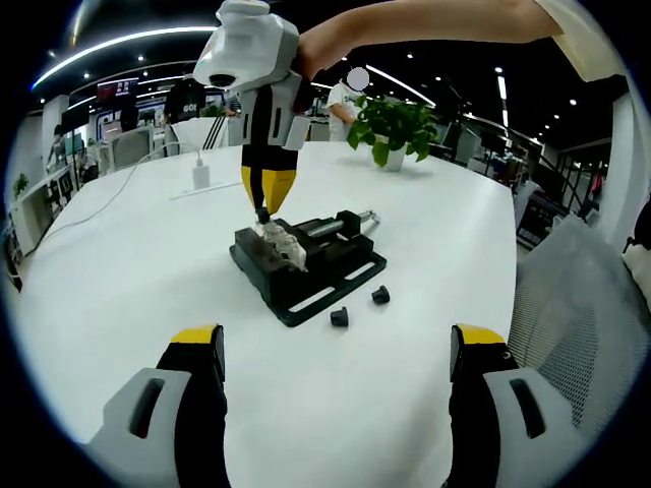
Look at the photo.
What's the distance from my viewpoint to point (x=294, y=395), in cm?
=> 12cm
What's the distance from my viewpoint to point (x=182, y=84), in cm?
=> 140cm
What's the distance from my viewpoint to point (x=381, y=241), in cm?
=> 33cm
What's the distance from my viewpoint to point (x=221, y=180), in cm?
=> 50cm
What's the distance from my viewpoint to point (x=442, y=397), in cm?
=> 12cm
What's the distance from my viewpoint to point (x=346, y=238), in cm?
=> 28cm
